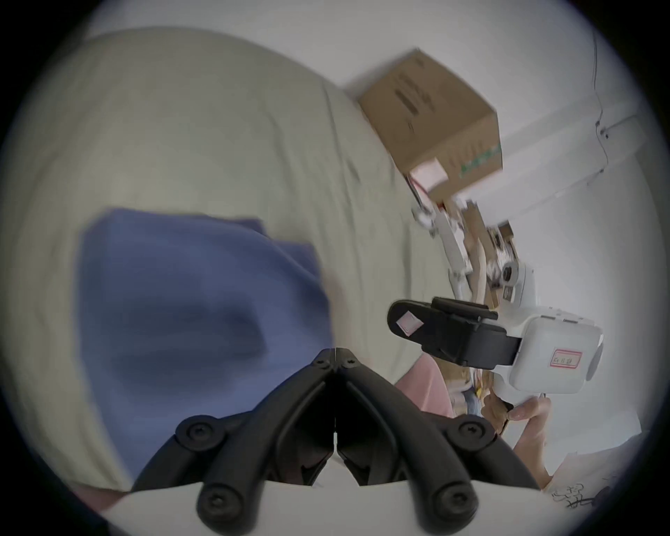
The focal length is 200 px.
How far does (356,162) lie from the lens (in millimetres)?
453

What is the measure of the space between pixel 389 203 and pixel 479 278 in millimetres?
778

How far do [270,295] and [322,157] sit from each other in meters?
0.300

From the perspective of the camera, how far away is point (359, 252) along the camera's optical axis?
12.57 inches

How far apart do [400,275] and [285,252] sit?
0.857 feet

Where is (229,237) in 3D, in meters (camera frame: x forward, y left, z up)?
(0.172, 0.102, 0.030)

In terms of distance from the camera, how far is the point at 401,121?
2.304 feet

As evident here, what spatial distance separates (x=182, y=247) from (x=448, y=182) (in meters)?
1.095

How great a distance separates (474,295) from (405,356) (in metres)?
0.851

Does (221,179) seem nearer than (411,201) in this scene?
Yes

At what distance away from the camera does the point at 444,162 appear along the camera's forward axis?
0.694 m

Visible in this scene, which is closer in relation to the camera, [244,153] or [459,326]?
[459,326]

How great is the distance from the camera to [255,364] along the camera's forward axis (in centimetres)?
15.4

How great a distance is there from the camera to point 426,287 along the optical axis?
0.472m

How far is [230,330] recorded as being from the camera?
0.492 feet

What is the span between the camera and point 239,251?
176mm

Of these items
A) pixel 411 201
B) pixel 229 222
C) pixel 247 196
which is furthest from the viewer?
pixel 411 201

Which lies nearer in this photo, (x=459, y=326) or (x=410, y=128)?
(x=459, y=326)

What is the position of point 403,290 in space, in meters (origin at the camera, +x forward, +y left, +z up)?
(0.380, -0.137, -0.044)

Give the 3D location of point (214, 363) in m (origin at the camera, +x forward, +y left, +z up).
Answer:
(0.131, 0.098, -0.078)

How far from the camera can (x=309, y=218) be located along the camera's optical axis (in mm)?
268

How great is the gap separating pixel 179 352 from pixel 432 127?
0.961 metres

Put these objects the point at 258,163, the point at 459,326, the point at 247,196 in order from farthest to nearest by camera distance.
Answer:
the point at 258,163 > the point at 247,196 > the point at 459,326
